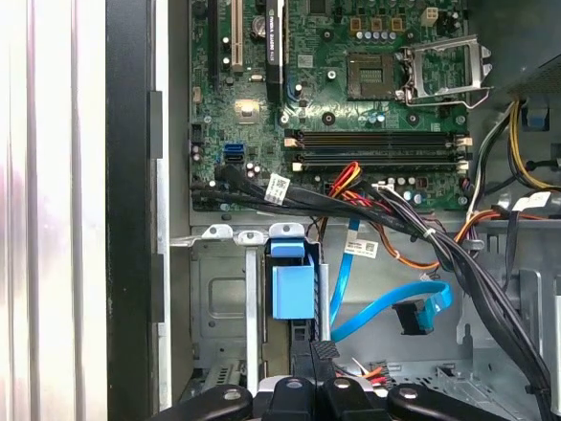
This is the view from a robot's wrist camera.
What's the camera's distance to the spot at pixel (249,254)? 19.0 cm.
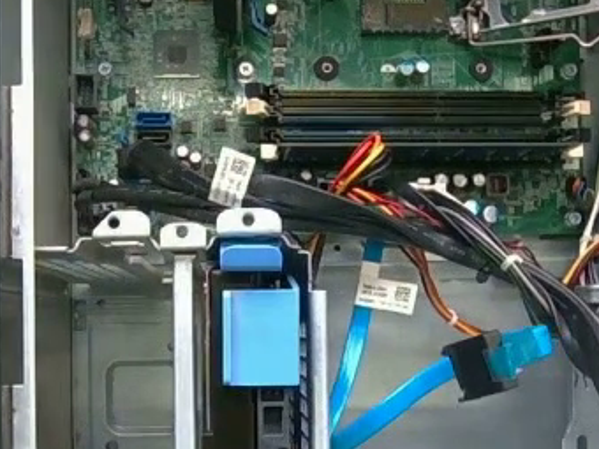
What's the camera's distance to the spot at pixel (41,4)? 28.3 cm.
